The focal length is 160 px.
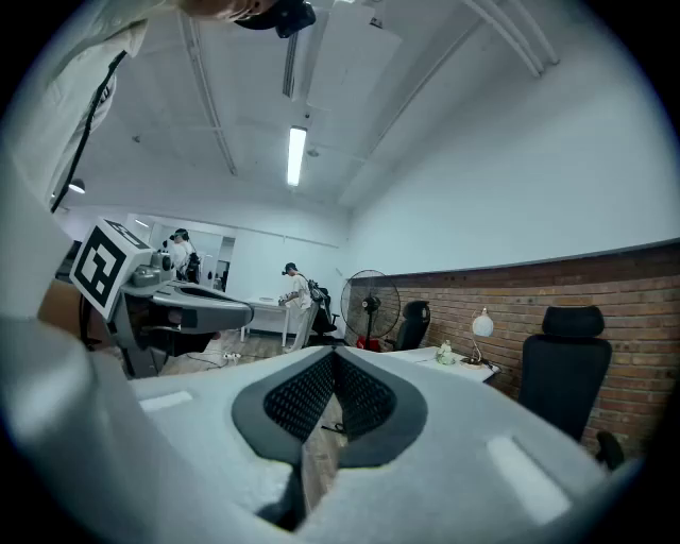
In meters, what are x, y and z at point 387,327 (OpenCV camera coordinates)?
(0.673, 0.791, 2.098)

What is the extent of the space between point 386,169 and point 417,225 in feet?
4.009

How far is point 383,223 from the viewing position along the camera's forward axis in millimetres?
2368

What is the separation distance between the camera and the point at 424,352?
1.123m

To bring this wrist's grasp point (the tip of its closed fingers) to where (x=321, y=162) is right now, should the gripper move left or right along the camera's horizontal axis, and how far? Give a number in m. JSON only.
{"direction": "left", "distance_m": 0.279}

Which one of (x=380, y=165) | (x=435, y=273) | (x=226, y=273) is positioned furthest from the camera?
(x=226, y=273)

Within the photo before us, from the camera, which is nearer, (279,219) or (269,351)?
(269,351)

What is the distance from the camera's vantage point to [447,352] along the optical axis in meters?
0.896

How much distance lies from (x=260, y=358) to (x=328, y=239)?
265.4cm

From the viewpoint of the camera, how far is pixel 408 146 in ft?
5.790

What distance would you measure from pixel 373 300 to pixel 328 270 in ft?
6.018

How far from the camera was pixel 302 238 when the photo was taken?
343.0 centimetres

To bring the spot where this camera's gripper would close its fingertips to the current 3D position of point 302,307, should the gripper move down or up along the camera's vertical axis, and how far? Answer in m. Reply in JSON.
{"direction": "down", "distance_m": 0.559}

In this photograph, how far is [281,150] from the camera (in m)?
2.351

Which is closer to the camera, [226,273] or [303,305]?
[303,305]

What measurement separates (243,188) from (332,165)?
2.112 metres

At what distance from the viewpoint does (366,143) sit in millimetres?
1980

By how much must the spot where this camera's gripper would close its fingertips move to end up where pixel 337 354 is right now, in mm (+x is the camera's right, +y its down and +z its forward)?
(6, 2, -8)

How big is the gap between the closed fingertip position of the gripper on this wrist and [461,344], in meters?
1.520

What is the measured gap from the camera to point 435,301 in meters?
1.446

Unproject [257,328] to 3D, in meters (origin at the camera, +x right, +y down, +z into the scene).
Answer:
(-1.661, 1.216, 3.043)

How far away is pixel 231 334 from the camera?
106.83 inches

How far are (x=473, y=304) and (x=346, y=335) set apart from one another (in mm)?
2668

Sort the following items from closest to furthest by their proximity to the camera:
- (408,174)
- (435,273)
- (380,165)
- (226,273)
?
(435,273) < (408,174) < (380,165) < (226,273)

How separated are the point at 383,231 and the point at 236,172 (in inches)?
135.87

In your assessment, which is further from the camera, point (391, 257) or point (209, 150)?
point (209, 150)

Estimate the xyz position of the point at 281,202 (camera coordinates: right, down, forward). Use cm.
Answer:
(-127.3, -151.1, 335.4)
